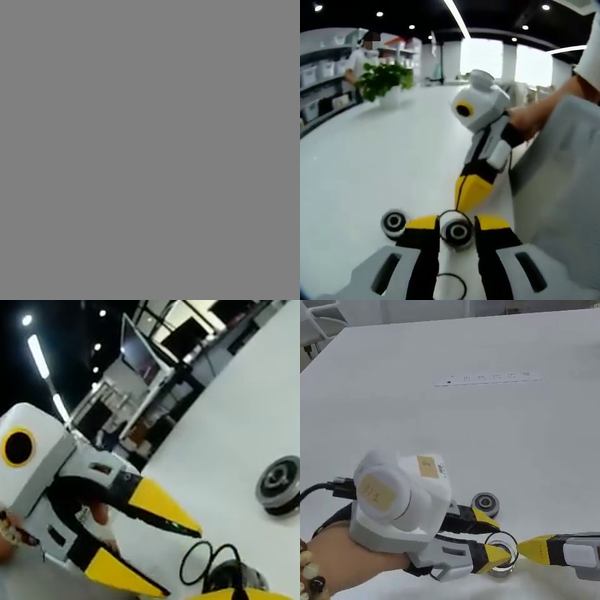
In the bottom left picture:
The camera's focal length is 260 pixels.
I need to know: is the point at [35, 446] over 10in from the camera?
no
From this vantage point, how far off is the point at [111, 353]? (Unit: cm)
498.1
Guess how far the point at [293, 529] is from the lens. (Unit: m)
0.137
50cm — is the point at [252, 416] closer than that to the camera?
yes
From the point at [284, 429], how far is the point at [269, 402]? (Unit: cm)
8.7
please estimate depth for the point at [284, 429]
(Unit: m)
0.224
